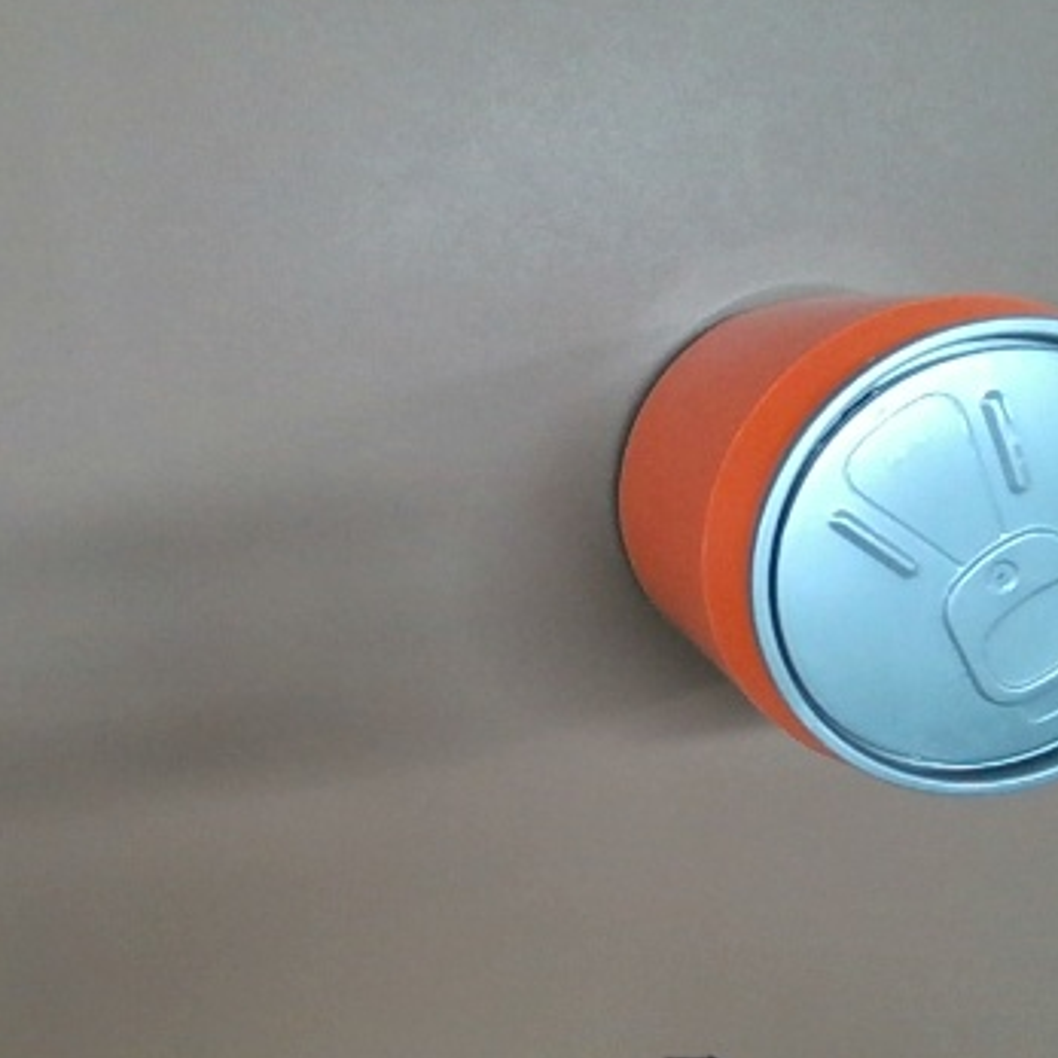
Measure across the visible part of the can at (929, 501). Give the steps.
Actual size ≈ 17.0 cm
Edges: (929, 297), (929, 788)
Size in the image = 788 - 297 = 491 px
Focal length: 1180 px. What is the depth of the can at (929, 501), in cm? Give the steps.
Distance from the camera = focal length * actual size / size in the image = 1180 * 17.0 / 491 = 40.9 cm
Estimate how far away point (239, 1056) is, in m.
0.681
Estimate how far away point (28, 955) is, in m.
0.664
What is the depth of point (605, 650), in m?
0.614
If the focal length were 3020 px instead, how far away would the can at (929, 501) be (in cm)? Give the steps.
Distance from the camera = focal length * actual size / size in the image = 3020 * 17.0 / 491 = 104.6 cm
